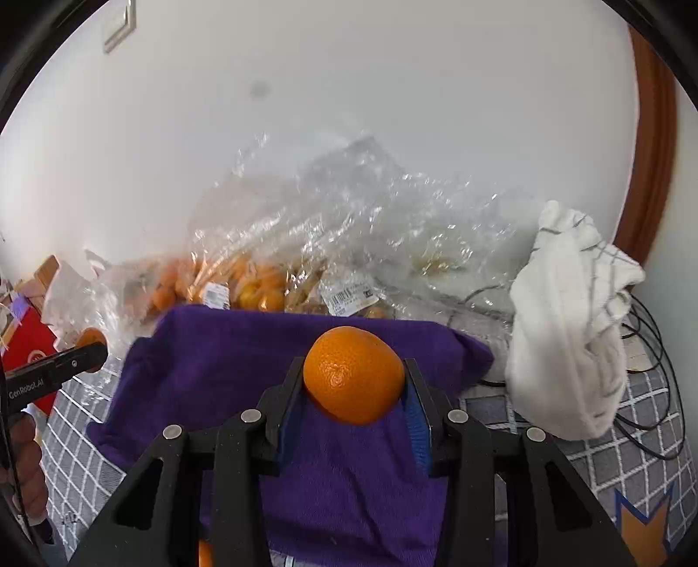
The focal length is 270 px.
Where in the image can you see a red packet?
(26,345)

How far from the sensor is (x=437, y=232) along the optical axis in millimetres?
283

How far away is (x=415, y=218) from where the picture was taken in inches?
10.99

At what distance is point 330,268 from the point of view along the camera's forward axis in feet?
0.95

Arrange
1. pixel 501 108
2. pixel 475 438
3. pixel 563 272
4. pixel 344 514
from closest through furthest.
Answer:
pixel 475 438, pixel 344 514, pixel 563 272, pixel 501 108

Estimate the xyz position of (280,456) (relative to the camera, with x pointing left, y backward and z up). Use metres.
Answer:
(0.021, -0.064, -0.045)

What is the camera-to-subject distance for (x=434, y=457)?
0.06 m

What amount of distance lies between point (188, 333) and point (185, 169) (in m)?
0.24

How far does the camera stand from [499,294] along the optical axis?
277mm

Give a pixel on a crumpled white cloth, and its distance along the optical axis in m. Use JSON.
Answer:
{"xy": [572, 327], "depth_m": 0.155}

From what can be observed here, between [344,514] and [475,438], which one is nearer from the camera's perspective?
[475,438]

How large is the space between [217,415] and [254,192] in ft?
0.85

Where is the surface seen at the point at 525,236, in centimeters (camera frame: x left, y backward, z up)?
(-22.1, -29.1, 7.8)

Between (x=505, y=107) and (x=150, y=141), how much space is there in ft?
1.66

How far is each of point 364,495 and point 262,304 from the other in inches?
9.12

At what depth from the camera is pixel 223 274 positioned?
0.33m

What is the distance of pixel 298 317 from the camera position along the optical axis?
0.26 meters

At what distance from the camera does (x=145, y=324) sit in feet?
0.99

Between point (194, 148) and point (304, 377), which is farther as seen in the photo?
point (194, 148)
